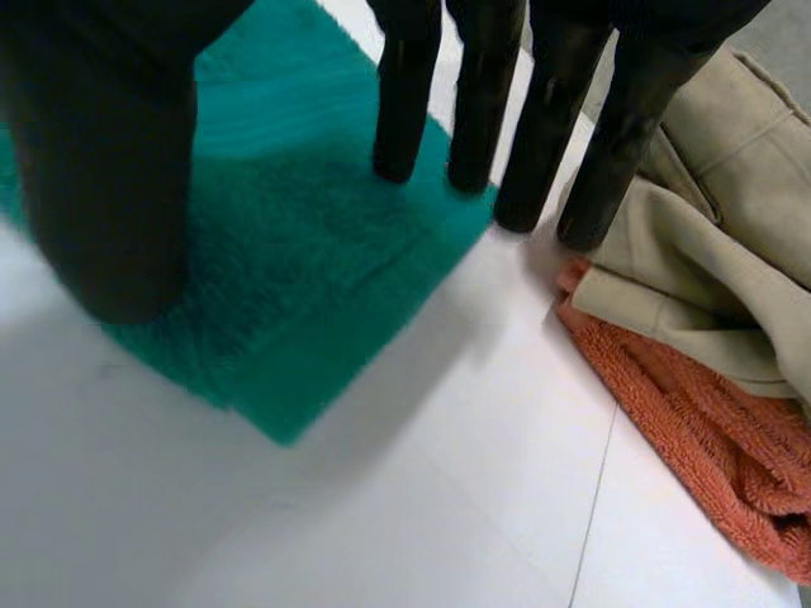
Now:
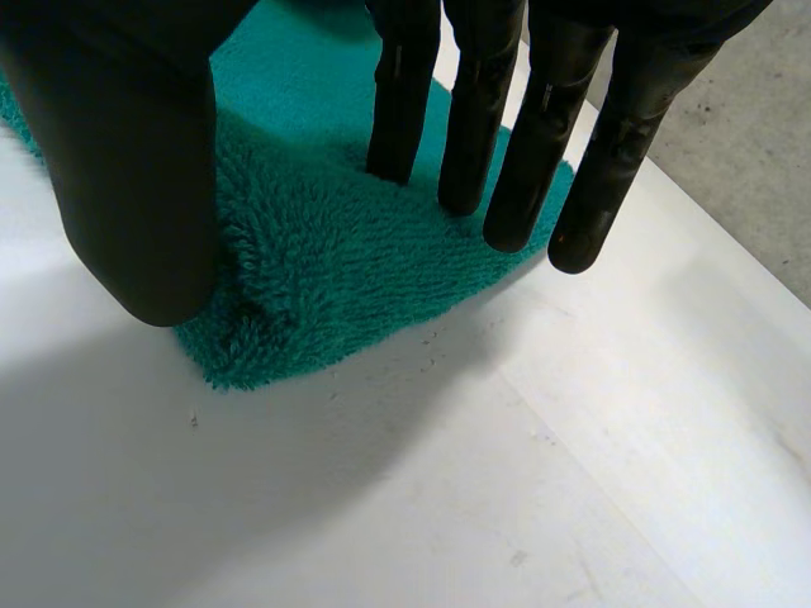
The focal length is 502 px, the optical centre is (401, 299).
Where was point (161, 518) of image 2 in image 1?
out of view
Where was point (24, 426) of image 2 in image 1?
out of view
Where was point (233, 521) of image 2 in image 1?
out of view
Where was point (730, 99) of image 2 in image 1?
out of view
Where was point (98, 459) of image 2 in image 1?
out of view
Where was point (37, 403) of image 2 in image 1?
out of view
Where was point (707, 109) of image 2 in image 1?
out of view
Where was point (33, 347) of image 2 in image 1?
out of view
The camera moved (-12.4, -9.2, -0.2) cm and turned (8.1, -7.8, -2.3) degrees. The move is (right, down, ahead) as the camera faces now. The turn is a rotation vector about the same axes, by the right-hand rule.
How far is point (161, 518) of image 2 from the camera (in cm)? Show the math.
Same point in image 1: out of view, so can't triangulate
Depth: about 9.7 cm
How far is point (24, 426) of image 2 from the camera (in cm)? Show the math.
Same point in image 1: out of view, so can't triangulate
Depth: about 9.5 cm
